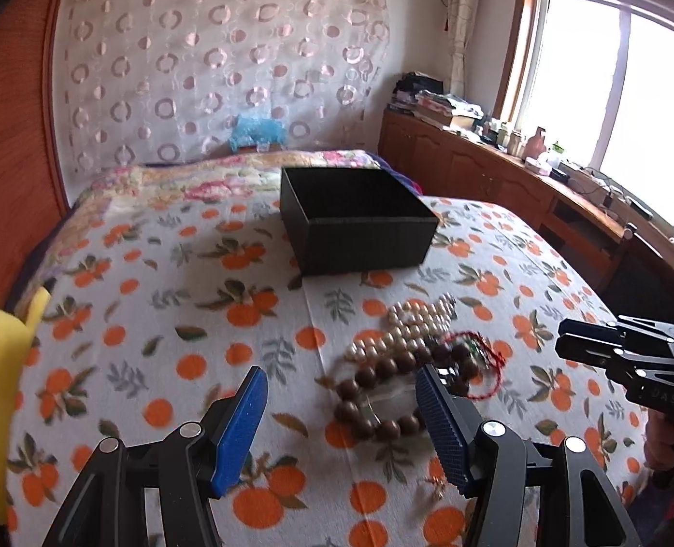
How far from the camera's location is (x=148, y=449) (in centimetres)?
6.1

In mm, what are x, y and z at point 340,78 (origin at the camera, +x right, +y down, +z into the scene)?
(17, -1415, 1815)

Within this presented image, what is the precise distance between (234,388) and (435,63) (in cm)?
258.8

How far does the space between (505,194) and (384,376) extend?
149.9cm

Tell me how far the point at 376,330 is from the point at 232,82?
205.0cm

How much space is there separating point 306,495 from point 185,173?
4.430 ft

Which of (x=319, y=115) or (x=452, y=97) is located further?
(x=319, y=115)

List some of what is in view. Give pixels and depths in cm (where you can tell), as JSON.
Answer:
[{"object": "brown wooden bead bracelet", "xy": [382, 402]}, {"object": "orange-print bedspread", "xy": [150, 306], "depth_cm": 20.9}, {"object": "cluttered wooden cabinet", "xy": [512, 171], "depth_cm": 125.1}, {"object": "open black box", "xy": [358, 219]}, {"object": "pearl string", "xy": [416, 320]}]

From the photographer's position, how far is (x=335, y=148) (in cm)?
215.8

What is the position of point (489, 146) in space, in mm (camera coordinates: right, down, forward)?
(892, -773, 1480)

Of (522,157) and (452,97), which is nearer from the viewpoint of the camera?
(522,157)

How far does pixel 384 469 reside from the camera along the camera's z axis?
0.468 ft

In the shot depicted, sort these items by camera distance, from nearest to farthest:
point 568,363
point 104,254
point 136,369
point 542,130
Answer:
point 136,369 < point 568,363 < point 104,254 < point 542,130

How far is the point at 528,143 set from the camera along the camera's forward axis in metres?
1.32

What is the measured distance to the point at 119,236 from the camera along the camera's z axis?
0.903 ft

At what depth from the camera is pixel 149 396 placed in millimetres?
153

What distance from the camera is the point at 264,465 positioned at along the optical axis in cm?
13.6

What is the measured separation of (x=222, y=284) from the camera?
24.1cm
